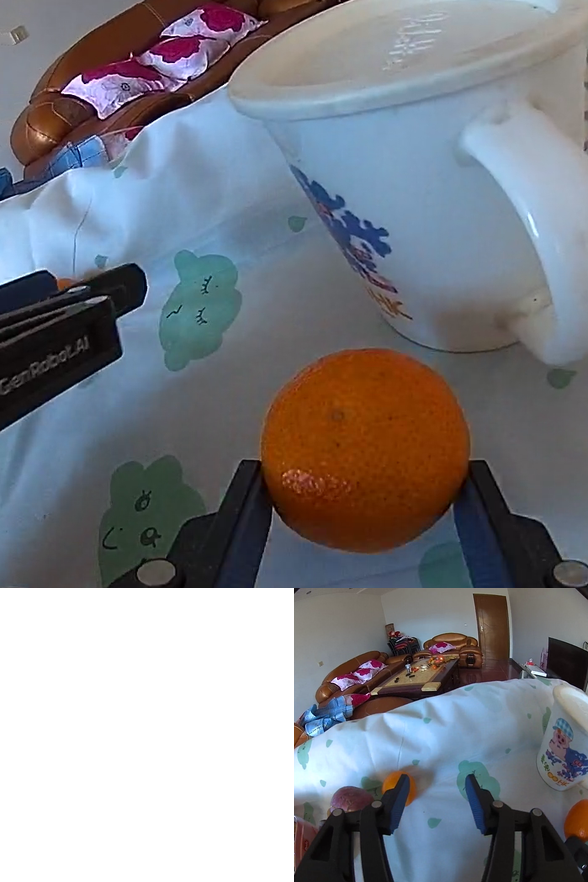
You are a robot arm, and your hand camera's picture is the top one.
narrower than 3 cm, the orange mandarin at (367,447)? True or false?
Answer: False.
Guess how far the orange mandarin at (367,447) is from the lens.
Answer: 10 cm.
